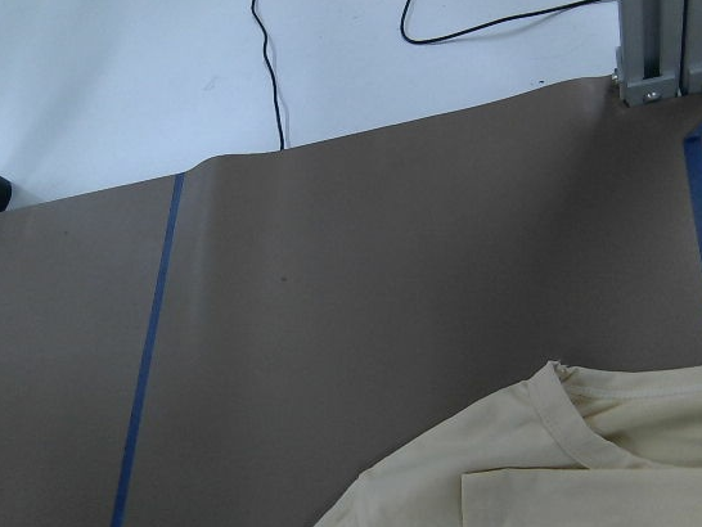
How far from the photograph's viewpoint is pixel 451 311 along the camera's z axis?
37.8cm

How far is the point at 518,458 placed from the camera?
0.329m

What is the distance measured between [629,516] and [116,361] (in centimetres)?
38.4

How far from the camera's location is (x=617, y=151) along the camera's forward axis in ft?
1.211

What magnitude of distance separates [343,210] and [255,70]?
327 mm

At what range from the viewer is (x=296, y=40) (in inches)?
26.61

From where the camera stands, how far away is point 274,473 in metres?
0.389

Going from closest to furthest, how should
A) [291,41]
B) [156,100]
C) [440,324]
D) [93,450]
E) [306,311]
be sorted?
1. [440,324]
2. [306,311]
3. [93,450]
4. [291,41]
5. [156,100]

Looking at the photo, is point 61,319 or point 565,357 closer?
point 565,357

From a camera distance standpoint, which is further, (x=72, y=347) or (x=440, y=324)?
(x=72, y=347)

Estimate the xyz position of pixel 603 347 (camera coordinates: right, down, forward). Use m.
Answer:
(0.142, 0.047, 0.331)

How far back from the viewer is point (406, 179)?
430mm

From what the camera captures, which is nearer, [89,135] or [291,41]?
[291,41]

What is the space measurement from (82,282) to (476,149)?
36.5 cm

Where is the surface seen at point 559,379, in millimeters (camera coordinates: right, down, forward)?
(117, 65, 331)

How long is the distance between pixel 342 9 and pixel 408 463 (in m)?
0.510

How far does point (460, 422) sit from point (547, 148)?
18.7 cm

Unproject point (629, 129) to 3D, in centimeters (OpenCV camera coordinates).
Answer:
(17.6, -8.5, 37.0)

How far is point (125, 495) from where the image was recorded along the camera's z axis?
1.423ft

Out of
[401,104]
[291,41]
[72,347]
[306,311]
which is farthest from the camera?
[291,41]

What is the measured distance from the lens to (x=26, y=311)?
22.03 inches

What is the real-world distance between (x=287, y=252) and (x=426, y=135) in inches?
5.34

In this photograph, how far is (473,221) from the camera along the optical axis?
1.293 ft
